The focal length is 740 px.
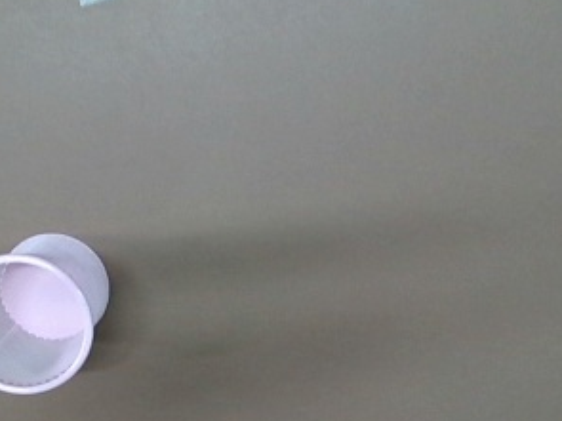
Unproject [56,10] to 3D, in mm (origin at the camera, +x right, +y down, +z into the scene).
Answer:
(-154, -136, 503)

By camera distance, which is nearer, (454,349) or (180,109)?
(180,109)

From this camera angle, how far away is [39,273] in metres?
0.521

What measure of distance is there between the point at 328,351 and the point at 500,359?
0.129m

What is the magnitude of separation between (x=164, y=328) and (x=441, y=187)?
225mm

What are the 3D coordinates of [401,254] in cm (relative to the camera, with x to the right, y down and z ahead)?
(8.6, 3.3, 54.8)

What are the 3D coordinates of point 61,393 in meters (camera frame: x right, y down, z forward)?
(-0.169, 0.141, 0.545)

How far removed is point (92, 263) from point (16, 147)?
99 mm

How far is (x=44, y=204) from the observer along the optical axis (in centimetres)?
52.2

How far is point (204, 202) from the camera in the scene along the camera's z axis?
531 millimetres

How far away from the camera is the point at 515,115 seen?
21.20 inches

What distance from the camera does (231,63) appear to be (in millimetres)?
518

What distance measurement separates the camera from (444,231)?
1.797 ft

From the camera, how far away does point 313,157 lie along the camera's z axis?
1.745ft

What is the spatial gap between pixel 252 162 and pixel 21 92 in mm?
169

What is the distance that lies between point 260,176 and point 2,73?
194mm

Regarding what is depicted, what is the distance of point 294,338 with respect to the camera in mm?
551

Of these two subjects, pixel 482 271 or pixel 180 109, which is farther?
pixel 482 271

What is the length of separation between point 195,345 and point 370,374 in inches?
5.28

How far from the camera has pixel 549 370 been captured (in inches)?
22.44
